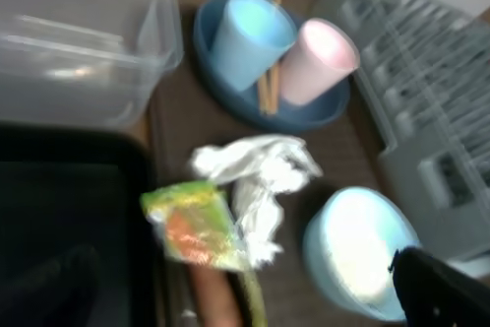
In the direction the gripper is pointing, how far off is the wrapper located at <193, 223> (inches)? Reply in plain English.
=> 4.1 inches.
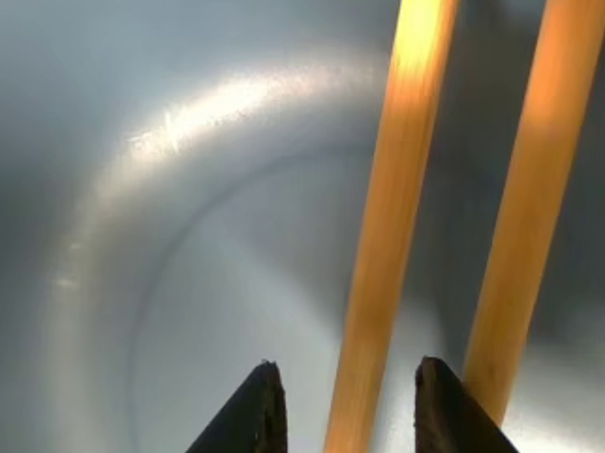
In the direction the gripper is pointing, how far off is the plate located at <23, 232> (inches)? Reply in plain English.
=> 1.9 inches.
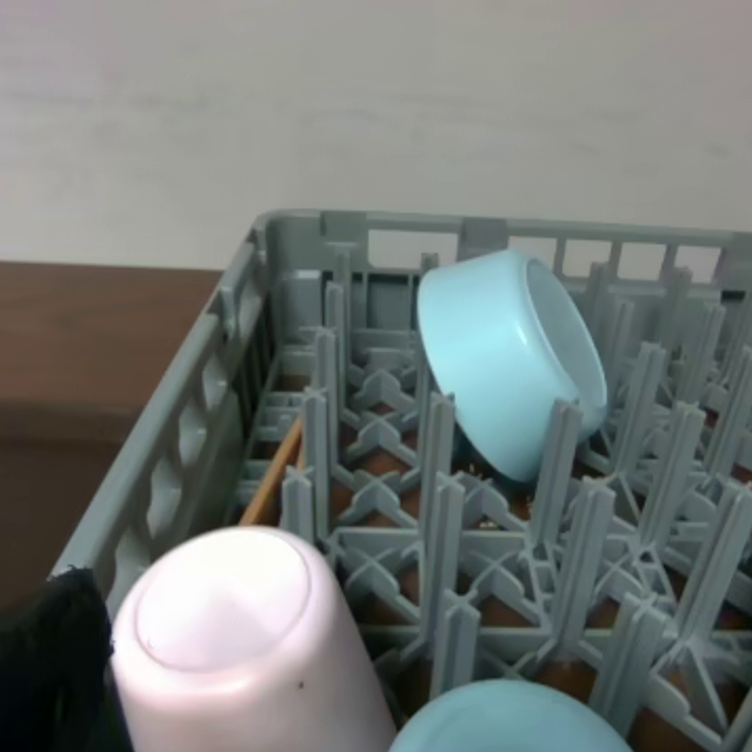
In the direction the gripper is pointing, how far off is the dishwasher rack located at <213, 390> (inches)? Reply in plain English.
=> 8.5 inches.
